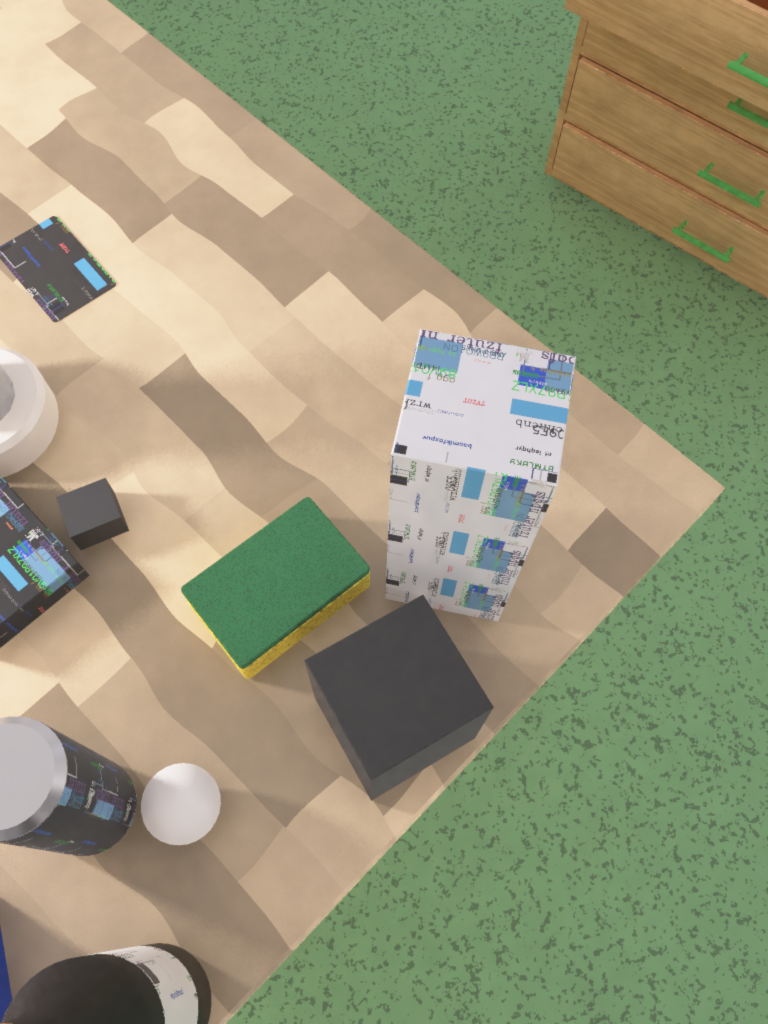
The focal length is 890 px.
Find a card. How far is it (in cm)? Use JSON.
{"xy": [55, 268], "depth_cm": 66.0}
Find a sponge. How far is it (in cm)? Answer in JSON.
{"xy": [277, 586], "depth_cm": 52.9}
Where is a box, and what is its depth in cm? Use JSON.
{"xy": [473, 469], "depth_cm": 37.8}
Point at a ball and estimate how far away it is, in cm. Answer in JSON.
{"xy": [180, 804], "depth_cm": 46.9}
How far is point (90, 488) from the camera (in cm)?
56.4
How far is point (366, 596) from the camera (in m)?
0.561
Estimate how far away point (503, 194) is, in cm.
182.9
